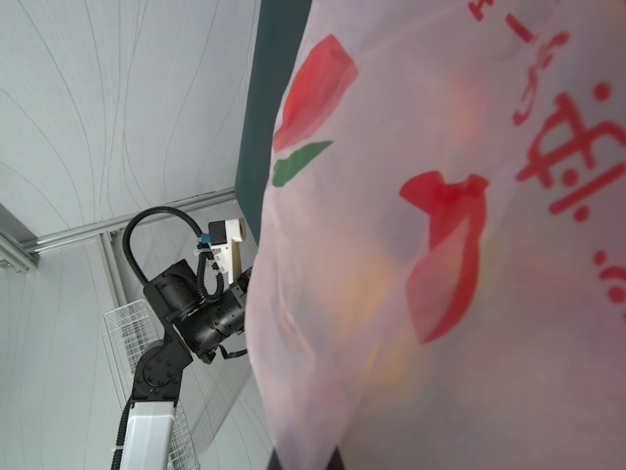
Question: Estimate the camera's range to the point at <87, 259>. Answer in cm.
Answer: 81.2 centimetres

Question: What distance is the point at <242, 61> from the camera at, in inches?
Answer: 25.9 inches

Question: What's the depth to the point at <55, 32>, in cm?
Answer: 43.9 centimetres

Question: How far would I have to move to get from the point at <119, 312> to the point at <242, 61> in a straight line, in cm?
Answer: 63.0 centimetres

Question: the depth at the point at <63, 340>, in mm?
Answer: 730 millimetres

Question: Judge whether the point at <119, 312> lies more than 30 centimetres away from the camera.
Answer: yes

